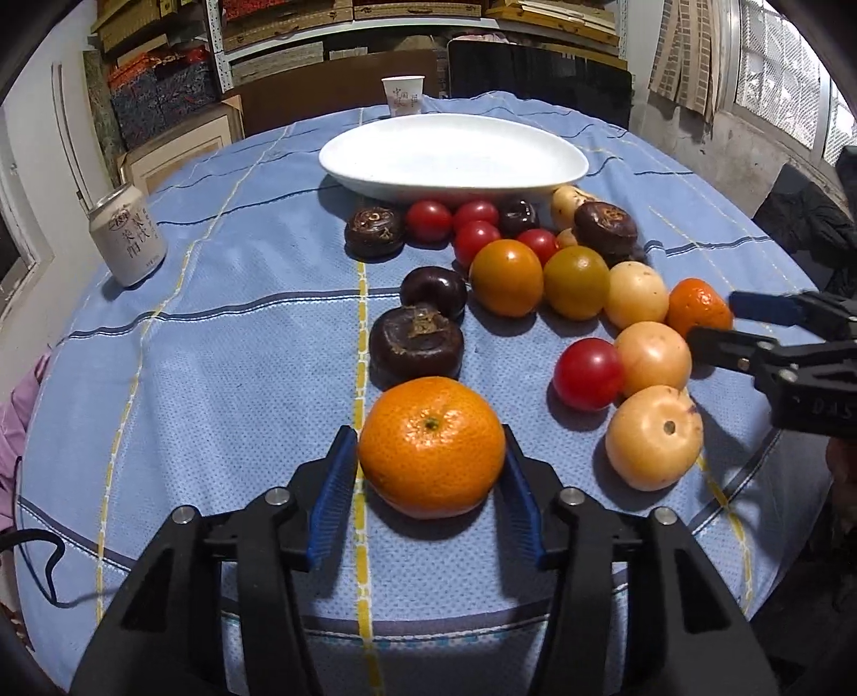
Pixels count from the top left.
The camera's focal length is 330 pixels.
- Towing the dark brown fruit at column 435, row 286 and the paper cup at column 403, row 92 away from the lens together, is the dark brown fruit at column 435, row 286 the trailing one?
- Yes
- A list sorted from nearest to farthest from the camera puts the dark brown fruit at column 435, row 286 before the paper cup at column 403, row 92. Is that order wrong or correct?
- Correct
